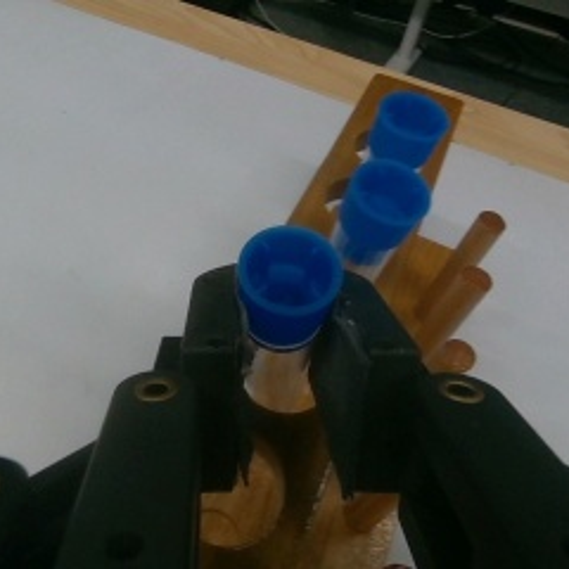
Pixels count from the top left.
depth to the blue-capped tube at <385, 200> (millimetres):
86
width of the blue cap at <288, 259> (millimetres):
16
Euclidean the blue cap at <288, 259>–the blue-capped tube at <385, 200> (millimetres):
19
